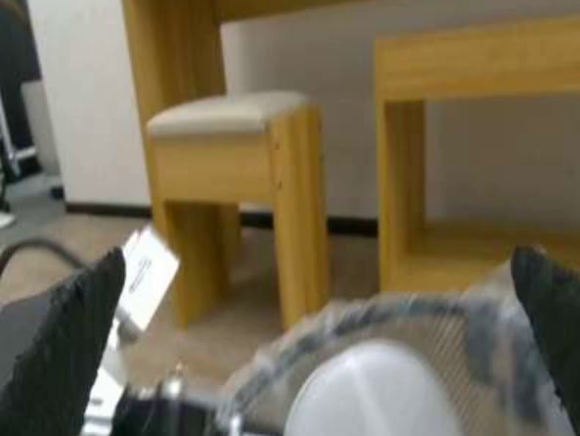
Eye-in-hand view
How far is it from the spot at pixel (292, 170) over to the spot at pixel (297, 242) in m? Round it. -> About 0.1 meters, straight-line.
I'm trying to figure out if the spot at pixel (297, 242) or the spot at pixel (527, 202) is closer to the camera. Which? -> Going with the spot at pixel (297, 242).
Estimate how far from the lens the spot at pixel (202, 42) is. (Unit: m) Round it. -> Around 1.5 meters.
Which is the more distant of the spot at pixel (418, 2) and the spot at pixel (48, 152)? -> I'd go with the spot at pixel (48, 152).
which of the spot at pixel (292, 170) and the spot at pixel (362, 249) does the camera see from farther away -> The spot at pixel (362, 249), it's more distant.
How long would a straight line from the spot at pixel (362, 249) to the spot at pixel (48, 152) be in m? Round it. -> Close to 1.9 meters.
